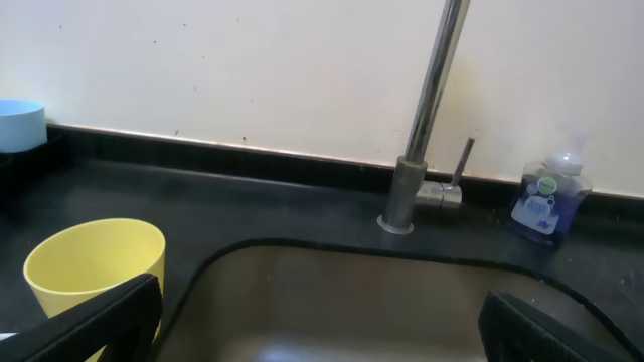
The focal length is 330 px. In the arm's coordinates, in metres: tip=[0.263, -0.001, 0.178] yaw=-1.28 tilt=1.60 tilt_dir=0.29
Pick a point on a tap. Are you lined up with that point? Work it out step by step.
Tap: at (431, 111)
Spot straight below the gripper: below the picture
Gap right in the picture ≈ 0.121 m
Gap up in the picture ≈ 0.295 m
Picture right, in the arm's axes = (cos(yaw), sin(yaw)) = (cos(-1.28), sin(-1.28)) = (0.287, -0.958)
Picture up, in the arm's axes = (-sin(yaw), cos(yaw)) = (0.958, 0.287)
Move = gap right * picture right + gap up * picture up = 0.121 * (0.287, -0.958) + 0.295 * (0.958, 0.287) = (0.317, -0.031) m
Target = tip + move = (0.263, -0.001) + (0.317, -0.031) = (0.580, -0.032) m
Distance to move = sqrt(0.317^2 + (-0.031)^2) = 0.319 m
Lined up (within 0.02 m)? 0.319 >= 0.02, so no
